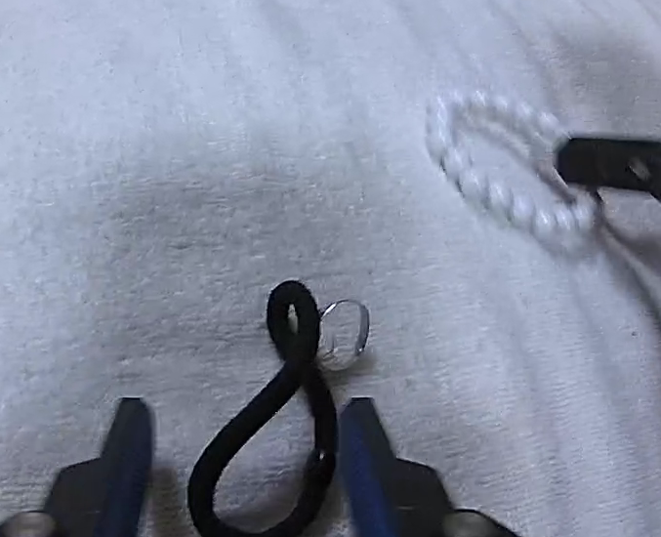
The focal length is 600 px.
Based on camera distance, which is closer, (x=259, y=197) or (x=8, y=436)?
(x=8, y=436)

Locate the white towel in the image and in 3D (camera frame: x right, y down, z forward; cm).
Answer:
[65, 139], at (-8.1, -4.1, 17.1)

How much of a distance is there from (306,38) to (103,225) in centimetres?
11.5

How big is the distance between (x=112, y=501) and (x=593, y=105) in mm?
255

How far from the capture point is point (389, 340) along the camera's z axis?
162 mm

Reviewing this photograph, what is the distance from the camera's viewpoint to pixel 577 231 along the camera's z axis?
0.674ft

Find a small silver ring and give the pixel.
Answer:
[346, 329]

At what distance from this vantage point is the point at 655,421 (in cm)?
17.4

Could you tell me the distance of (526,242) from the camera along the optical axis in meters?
0.20

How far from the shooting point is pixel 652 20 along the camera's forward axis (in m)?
0.33

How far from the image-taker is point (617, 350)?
183 mm

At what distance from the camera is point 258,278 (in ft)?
0.53

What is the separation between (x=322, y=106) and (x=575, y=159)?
3.61 inches

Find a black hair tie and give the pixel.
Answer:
(253, 475)

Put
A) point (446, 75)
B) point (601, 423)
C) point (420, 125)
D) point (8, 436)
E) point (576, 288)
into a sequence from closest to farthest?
point (8, 436) < point (601, 423) < point (576, 288) < point (420, 125) < point (446, 75)

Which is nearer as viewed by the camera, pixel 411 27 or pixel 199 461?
pixel 199 461

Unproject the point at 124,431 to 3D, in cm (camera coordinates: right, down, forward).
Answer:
(-3.8, 3.1, 10.6)

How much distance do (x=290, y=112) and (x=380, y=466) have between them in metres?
0.13

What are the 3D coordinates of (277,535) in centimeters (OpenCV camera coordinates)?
(-1.1, 6.1, 12.9)

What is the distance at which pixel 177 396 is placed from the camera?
140mm
